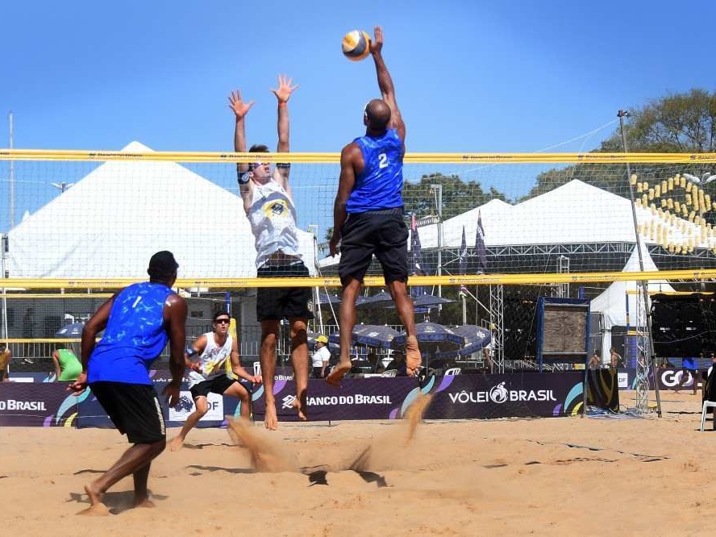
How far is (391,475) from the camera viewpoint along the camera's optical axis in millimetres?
6660

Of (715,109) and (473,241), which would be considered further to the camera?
(715,109)

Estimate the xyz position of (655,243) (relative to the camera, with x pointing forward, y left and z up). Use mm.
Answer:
(11255, -3553, 293)

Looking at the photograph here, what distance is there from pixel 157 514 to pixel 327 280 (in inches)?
176

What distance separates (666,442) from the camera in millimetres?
9724

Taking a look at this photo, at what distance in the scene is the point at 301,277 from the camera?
856cm

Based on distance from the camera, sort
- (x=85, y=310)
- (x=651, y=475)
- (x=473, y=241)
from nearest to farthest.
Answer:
(x=651, y=475), (x=473, y=241), (x=85, y=310)

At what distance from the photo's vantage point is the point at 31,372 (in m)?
17.9

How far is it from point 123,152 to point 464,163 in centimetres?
333

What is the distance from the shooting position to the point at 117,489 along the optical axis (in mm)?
6345

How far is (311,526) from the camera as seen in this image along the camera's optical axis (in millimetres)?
4789

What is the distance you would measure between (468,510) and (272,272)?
400 cm

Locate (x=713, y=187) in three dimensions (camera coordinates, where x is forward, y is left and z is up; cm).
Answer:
(1097, -413, 94)

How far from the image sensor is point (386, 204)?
6.25 m

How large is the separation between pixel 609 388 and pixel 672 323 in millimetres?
1511

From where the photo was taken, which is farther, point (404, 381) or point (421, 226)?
point (404, 381)

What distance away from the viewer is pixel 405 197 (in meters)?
10.1

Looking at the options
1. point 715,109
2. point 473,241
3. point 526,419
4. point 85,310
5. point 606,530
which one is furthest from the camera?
point 715,109

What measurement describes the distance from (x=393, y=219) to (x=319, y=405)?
757cm

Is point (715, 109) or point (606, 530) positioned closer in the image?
point (606, 530)

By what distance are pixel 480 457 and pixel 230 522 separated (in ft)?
10.3

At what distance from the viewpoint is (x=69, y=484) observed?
6553 mm

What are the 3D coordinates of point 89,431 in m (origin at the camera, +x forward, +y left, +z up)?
(12.03, 3.43, -2.08)
